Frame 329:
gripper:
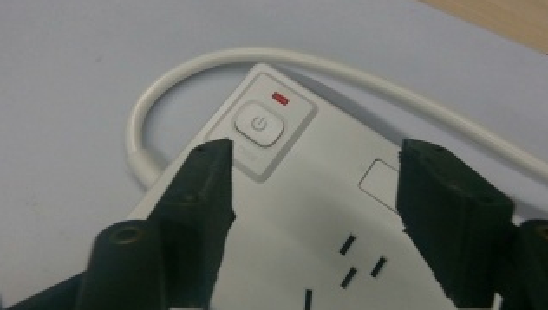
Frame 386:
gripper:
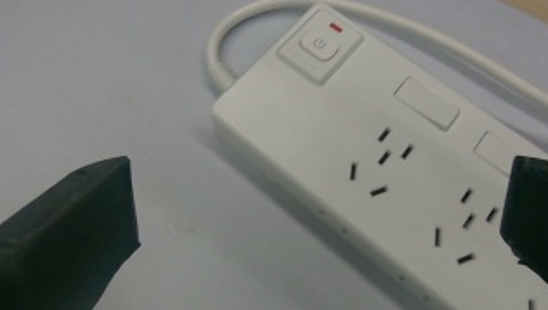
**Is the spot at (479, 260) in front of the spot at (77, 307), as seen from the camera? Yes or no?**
No

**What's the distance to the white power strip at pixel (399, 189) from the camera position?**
About 6.3 in

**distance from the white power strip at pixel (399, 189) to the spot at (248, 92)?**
About 3.1 in

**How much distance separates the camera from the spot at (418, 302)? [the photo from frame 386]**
About 6.6 in

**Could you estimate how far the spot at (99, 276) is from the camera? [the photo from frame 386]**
About 3.0 in

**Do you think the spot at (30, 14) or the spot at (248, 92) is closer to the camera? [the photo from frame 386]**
The spot at (248, 92)

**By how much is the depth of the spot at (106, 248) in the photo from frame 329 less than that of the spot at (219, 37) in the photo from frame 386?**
5.6 in

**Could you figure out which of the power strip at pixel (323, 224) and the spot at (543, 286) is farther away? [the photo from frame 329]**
The power strip at pixel (323, 224)

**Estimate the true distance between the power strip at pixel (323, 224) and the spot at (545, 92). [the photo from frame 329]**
About 5.0 in

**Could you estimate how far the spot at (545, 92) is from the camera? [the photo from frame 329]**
About 6.7 in

